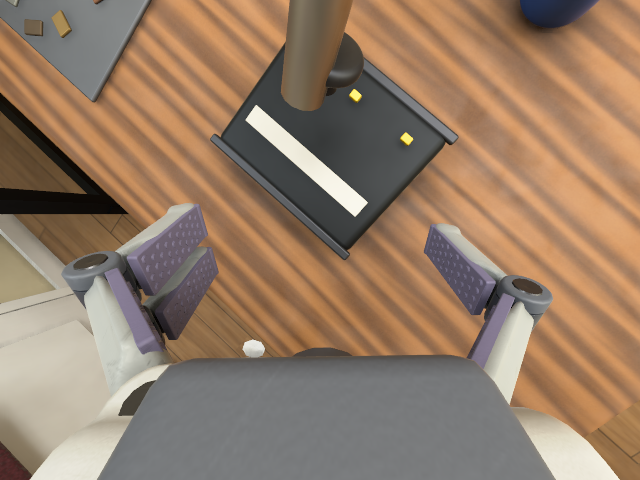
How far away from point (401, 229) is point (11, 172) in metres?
2.114

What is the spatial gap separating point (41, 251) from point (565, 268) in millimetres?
2041

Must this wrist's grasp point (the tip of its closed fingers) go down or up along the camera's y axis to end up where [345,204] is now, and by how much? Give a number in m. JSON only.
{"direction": "up", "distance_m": 0.028}

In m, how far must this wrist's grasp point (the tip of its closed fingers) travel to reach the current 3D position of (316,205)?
0.067

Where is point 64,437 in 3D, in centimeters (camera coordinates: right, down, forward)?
(-85.6, 66.2, 79.5)

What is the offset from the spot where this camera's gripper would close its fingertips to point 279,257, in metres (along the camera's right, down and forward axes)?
(-0.043, 0.020, 0.124)

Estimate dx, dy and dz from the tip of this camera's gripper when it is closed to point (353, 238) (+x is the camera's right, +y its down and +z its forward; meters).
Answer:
(0.028, -0.001, 0.060)

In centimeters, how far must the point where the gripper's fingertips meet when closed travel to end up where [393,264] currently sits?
13.1

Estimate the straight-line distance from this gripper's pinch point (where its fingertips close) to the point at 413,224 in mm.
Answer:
135

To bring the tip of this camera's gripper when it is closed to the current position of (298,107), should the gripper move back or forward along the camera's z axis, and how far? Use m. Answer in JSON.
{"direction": "back", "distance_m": 0.019}

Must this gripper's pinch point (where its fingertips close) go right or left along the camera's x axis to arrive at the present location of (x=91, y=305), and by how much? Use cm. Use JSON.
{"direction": "left", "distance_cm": 6.4}

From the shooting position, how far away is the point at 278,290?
26.1cm

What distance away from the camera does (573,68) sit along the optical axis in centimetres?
19.7

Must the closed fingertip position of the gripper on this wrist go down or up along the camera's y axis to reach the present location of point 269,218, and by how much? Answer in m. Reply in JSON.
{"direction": "up", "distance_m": 0.023}

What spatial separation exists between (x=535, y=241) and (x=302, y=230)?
0.217 m

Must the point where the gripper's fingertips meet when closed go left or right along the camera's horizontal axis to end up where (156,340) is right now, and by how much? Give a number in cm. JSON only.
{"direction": "left", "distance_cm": 3.7}

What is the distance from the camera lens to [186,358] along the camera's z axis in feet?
4.103

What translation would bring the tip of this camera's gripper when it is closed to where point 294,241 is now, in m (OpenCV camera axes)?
(-0.027, 0.002, 0.120)

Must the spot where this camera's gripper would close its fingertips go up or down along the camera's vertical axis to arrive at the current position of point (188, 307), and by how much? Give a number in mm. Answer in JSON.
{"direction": "down", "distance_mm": 32}

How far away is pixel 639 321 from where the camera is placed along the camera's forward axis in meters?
0.208
